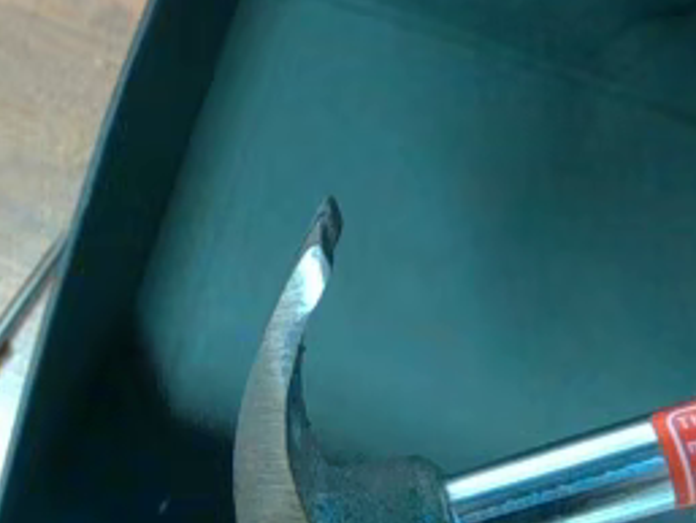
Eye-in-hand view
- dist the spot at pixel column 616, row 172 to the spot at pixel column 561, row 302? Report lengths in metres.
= 0.044
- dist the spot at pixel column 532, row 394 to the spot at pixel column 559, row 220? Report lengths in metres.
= 0.055
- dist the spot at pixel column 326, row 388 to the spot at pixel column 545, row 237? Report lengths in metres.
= 0.084
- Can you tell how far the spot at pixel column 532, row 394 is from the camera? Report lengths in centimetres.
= 27.9
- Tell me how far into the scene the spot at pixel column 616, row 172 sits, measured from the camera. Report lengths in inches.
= 11.2
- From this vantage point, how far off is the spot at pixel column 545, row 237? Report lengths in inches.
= 11.1
